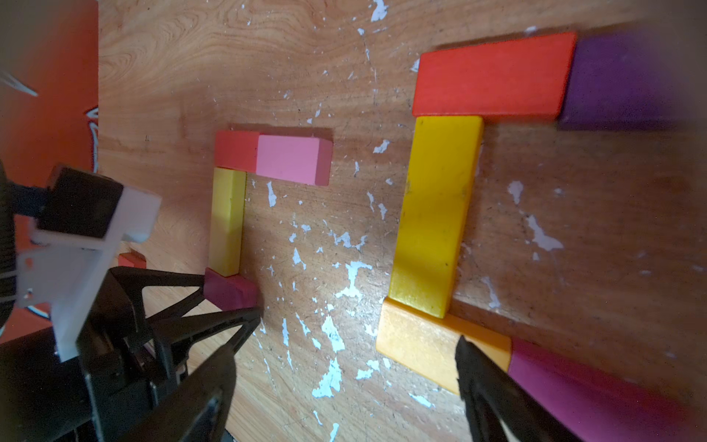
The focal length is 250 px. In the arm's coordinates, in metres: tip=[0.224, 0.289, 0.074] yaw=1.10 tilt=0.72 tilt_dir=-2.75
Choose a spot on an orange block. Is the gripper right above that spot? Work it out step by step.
Orange block: pixel (417, 344)
Going straight down, the gripper lands at: (394, 316)
Gap right in the image ~ 0.011 m
Gap up in the image ~ -0.011 m
Image right, in the arm's axes = (cos(yaw), sin(yaw)) = (cos(1.10), sin(1.10)) = (0.454, 0.891)
Image up, in the arm's axes = (-sin(yaw), cos(yaw)) = (-0.891, 0.454)
Move = gap right * image right + gap up * image up = 0.011 * (0.454, 0.891) + (-0.011) * (-0.891, 0.454) = (0.015, 0.005) m
Goal = tip + move = (0.224, 0.289) + (0.015, 0.005) = (0.239, 0.294) m
Length of the move = sqrt(0.015**2 + 0.005**2) = 0.016 m
Lined up (within 0.02 m)? 0.016 < 0.02, so yes
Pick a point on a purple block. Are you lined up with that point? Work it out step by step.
Purple block: pixel (619, 80)
Going straight down, the gripper lands at: (394, 316)
Gap right in the image ~ 0.082 m
Gap up in the image ~ 0.095 m
Image right, in the arm's axes = (cos(yaw), sin(yaw)) = (cos(1.10), sin(1.10)) = (0.454, 0.891)
Image up, in the arm's axes = (-sin(yaw), cos(yaw)) = (-0.891, 0.454)
Move = gap right * image right + gap up * image up = 0.082 * (0.454, 0.891) + 0.095 * (-0.891, 0.454) = (-0.047, 0.116) m
Goal = tip + move = (0.224, 0.289) + (-0.047, 0.116) = (0.177, 0.405) m
Length of the move = sqrt((-0.047)**2 + 0.116**2) = 0.125 m
Lined up (within 0.02 m)? 0.125 >= 0.02, so no
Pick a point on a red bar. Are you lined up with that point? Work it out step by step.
Red bar: pixel (490, 76)
Going straight down, the gripper lands at: (394, 316)
Gap right in the image ~ 0.043 m
Gap up in the image ~ 0.106 m
Image right, in the arm's axes = (cos(yaw), sin(yaw)) = (cos(1.10), sin(1.10)) = (0.454, 0.891)
Image up, in the arm's axes = (-sin(yaw), cos(yaw)) = (-0.891, 0.454)
Move = gap right * image right + gap up * image up = 0.043 * (0.454, 0.891) + 0.106 * (-0.891, 0.454) = (-0.075, 0.086) m
Goal = tip + move = (0.224, 0.289) + (-0.075, 0.086) = (0.149, 0.375) m
Length of the move = sqrt((-0.075)**2 + 0.086**2) = 0.114 m
Lined up (within 0.02 m)? 0.114 >= 0.02, so no
